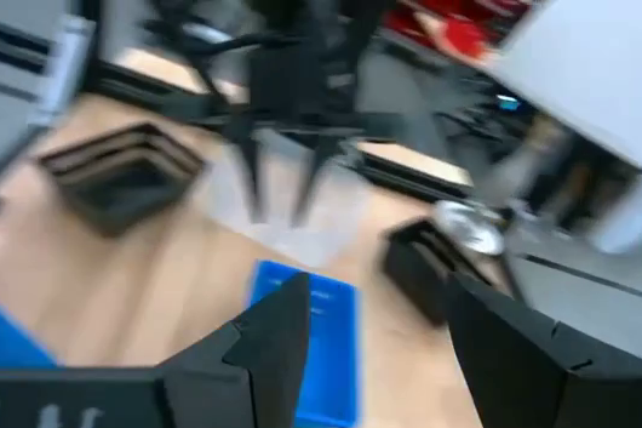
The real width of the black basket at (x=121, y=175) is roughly 15.3 centimeters.
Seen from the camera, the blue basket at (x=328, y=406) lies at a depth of 37.1 centimeters.
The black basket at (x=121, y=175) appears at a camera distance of 49.7 centimeters.
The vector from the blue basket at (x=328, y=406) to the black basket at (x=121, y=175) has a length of 37.8 centimeters.
